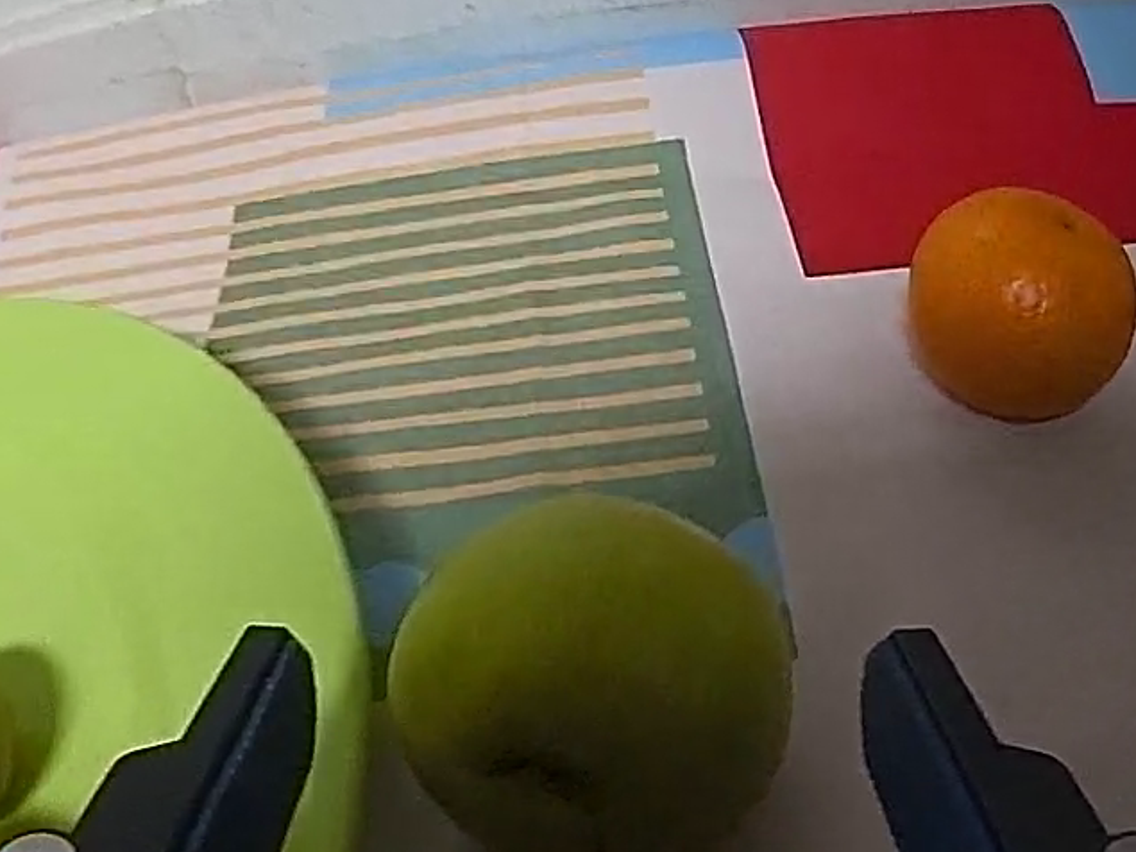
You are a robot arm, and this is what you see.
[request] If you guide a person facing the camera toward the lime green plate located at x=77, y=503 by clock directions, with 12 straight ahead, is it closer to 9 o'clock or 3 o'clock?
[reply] 3 o'clock
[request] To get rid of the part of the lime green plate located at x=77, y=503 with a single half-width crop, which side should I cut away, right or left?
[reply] Left
